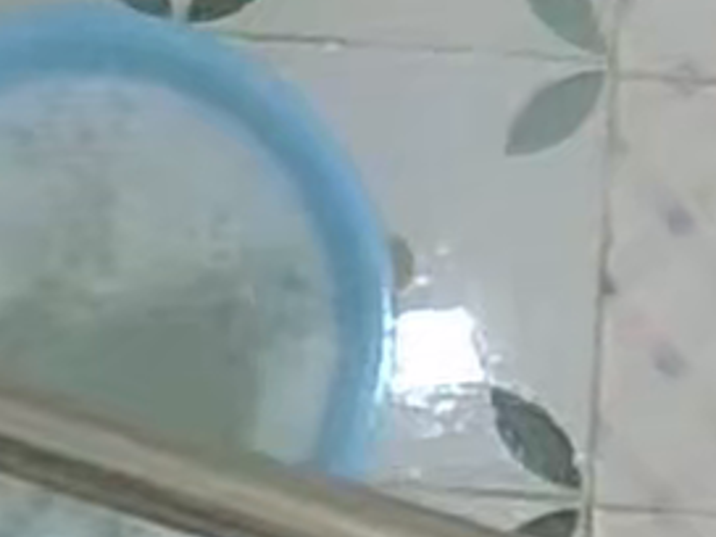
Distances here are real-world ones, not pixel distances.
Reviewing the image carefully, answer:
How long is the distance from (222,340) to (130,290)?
2.65 inches

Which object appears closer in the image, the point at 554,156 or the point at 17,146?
the point at 17,146

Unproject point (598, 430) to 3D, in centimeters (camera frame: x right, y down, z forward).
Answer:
(16.6, 11.2, 138.4)

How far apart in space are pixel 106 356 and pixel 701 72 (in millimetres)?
450

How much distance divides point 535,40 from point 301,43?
16.2cm

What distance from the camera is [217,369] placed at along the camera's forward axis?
4.231 feet

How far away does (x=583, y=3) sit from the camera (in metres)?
1.387

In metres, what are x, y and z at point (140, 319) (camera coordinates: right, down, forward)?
(-0.139, 0.033, 1.284)

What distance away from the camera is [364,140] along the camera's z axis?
4.613 feet

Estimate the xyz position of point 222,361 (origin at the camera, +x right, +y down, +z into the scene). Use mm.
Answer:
(-87, 60, 1289)

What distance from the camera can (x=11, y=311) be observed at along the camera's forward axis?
126.7 centimetres

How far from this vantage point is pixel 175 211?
128.0 cm

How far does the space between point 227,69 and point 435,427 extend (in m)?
0.298

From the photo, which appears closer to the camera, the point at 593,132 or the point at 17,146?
the point at 17,146

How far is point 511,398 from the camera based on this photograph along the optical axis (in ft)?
4.575

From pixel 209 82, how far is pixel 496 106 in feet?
0.747

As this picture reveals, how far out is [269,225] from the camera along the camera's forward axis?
4.199 ft

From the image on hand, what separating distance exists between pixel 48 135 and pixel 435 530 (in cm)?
86.1

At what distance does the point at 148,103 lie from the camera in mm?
1272

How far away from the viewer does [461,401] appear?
1391 mm
